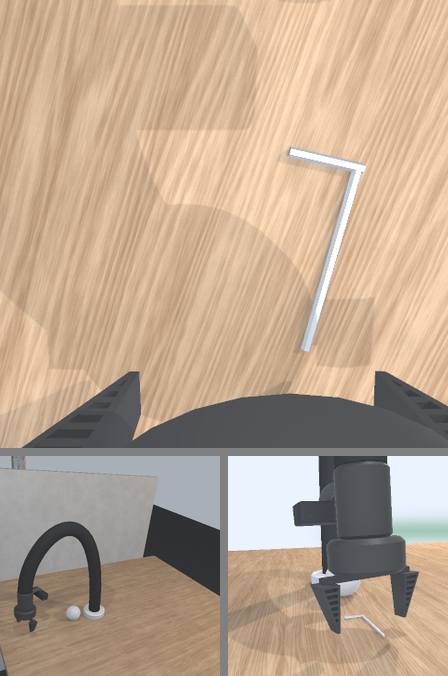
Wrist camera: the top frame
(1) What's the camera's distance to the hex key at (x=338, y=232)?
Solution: Roughly 114mm from the viewpoint.
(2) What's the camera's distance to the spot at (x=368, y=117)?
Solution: Roughly 110mm from the viewpoint.
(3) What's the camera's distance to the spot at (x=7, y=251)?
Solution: Roughly 118mm from the viewpoint.
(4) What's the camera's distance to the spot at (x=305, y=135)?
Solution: Roughly 111mm from the viewpoint.
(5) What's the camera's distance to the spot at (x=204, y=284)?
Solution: Roughly 120mm from the viewpoint.
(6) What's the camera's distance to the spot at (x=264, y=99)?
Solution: Roughly 109mm from the viewpoint.
